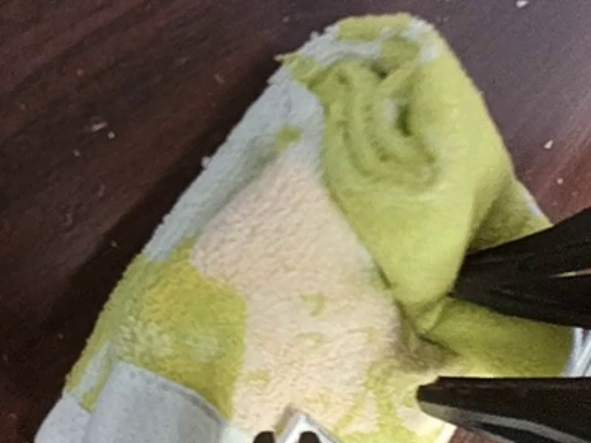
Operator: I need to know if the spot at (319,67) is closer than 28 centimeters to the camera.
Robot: yes
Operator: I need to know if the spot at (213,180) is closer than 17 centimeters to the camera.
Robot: yes
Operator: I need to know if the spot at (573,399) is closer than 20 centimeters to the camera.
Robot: yes
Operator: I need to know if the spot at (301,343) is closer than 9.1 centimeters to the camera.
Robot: no
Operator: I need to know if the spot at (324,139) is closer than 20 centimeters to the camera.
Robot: yes
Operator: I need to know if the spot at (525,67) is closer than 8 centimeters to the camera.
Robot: no
